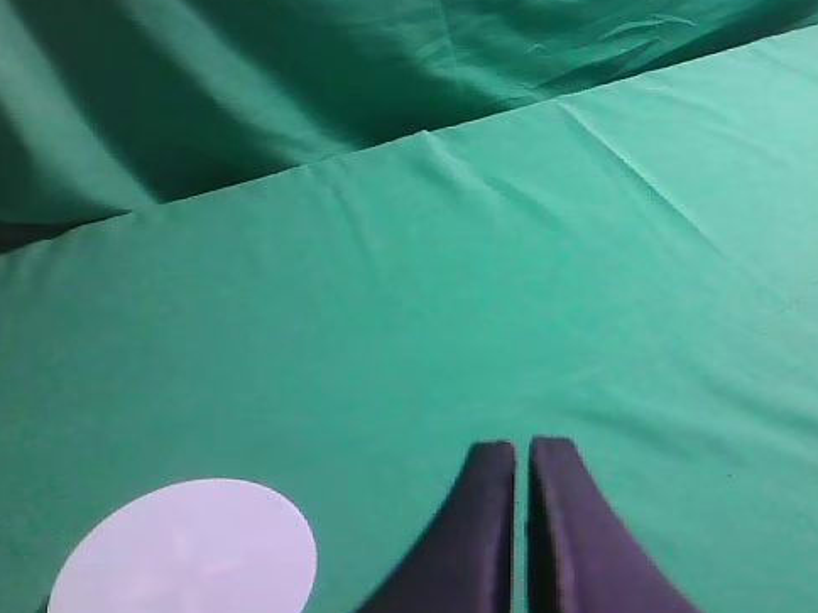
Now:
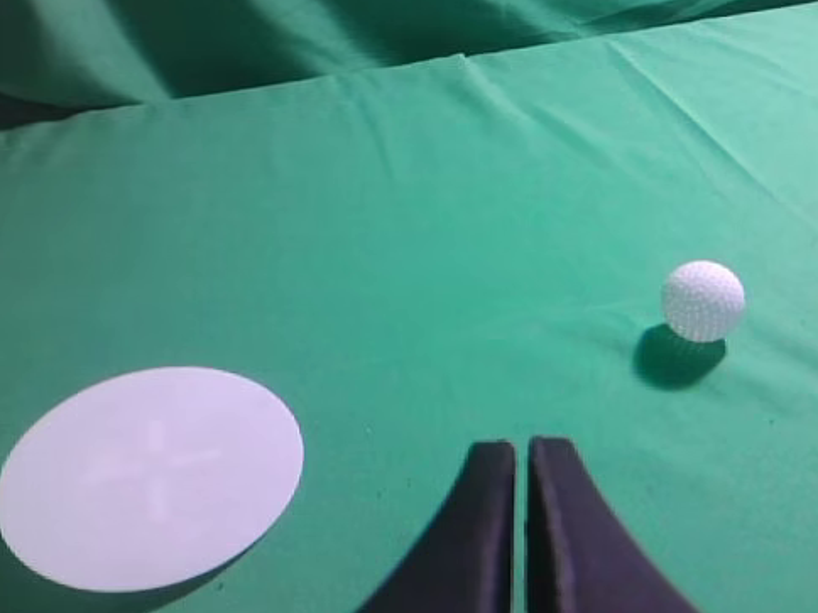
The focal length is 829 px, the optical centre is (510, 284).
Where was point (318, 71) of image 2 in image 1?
[293, 162]
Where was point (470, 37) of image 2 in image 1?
[431, 115]
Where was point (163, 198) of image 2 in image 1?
[160, 308]
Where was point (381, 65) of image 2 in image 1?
[350, 149]
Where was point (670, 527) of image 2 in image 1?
hidden
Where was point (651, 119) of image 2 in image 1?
[605, 180]
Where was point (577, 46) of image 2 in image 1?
[532, 111]
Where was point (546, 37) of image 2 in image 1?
[503, 105]
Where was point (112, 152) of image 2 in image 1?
[107, 266]
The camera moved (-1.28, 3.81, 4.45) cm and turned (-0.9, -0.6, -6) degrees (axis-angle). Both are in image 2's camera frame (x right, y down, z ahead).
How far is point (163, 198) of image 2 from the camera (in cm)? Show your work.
In image 1: (160, 308)
Lens distortion: small
With the camera's turn undone = (160, 308) rotated by (0.9, 0.6, 6) degrees = (170, 259)
Disparity in y = 259 - 198 = 61 px
Pixels from centre = 259 - 284 = -25 px
Depth = (focal length * move down - pixels from centre * move ahead) / disparity = (829 * 3.81 - (-25) * 4.45) / 61 = (3158.49 - (-111.25)) / 61 = 3269.74 / 61 = 53.6 cm
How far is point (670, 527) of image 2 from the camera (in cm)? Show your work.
In image 1: hidden, so can't triangulate
Estimated depth ≈ 32.7 cm
